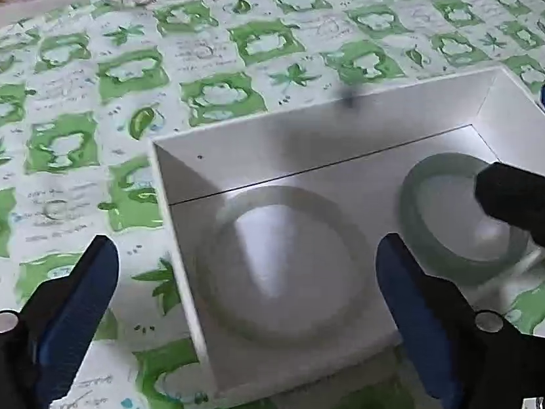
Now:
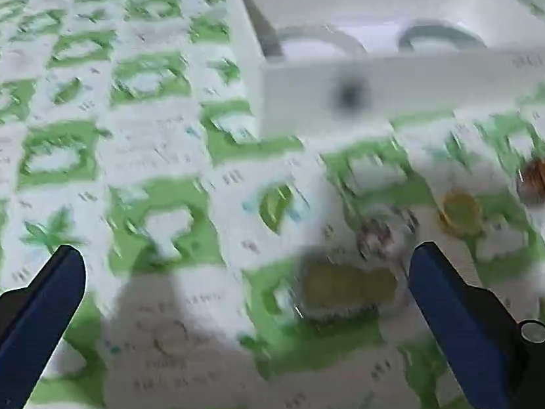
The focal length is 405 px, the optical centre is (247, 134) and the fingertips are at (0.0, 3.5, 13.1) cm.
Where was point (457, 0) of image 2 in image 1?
[468, 109]
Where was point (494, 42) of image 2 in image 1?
[515, 163]
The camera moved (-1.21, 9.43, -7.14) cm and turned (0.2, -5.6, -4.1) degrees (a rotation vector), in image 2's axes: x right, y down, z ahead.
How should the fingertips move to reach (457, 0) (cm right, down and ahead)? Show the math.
Match in image 1: (468, 109)
Lens distortion: too large to triangulate
Estimated depth ~ 26.1 cm
Right of the camera ~ 15.6 cm
Down from the camera ~ -9.9 cm
Offset = (right, down, depth) - fingertips = (15.6, -9.9, 26.1) - (0.0, 3.5, 13.1) = (15.6, -13.4, 13.0) cm
If I closed now, would that point be between the fingertips? no
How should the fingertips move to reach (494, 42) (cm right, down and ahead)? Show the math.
Match in image 1: (515, 163)
Lens distortion: too large to triangulate
Estimated depth ~ 24.4 cm
Right of the camera ~ 17.5 cm
Down from the camera ~ -6.5 cm
Offset = (right, down, depth) - fingertips = (17.5, -6.5, 24.4) - (0.0, 3.5, 13.1) = (17.5, -10.0, 11.3) cm
If I closed now, would that point be between the fingertips? no
